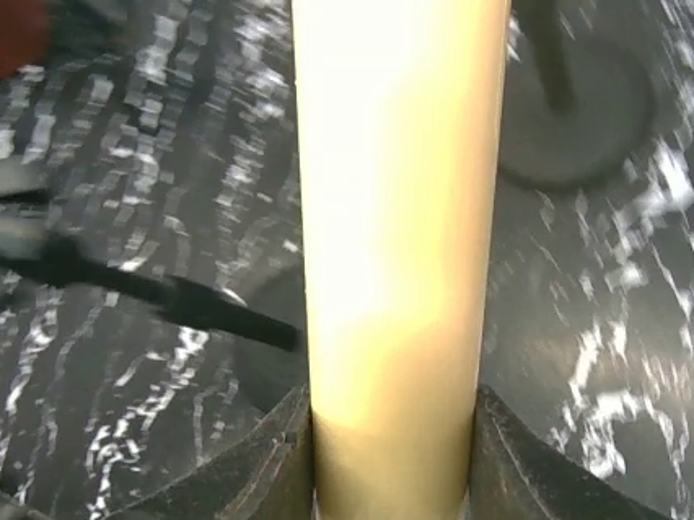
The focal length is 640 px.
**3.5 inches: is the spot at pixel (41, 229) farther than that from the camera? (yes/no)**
Yes.

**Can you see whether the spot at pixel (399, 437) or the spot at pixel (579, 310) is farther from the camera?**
The spot at pixel (579, 310).

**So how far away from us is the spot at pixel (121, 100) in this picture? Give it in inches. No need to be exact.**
Roughly 24 inches.

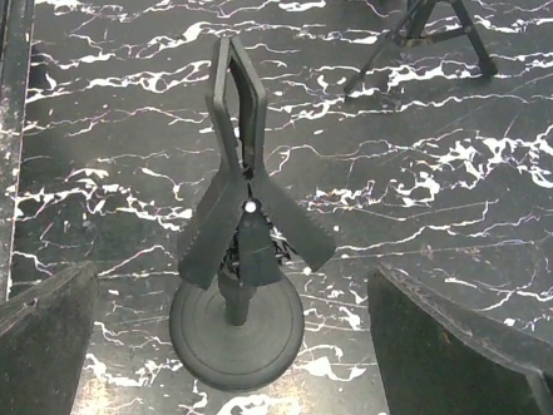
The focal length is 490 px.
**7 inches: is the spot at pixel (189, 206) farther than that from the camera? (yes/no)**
Yes.

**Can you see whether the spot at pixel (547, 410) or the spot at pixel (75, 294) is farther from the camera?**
The spot at pixel (75, 294).

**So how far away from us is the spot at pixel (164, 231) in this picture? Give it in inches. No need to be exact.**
Roughly 17 inches.

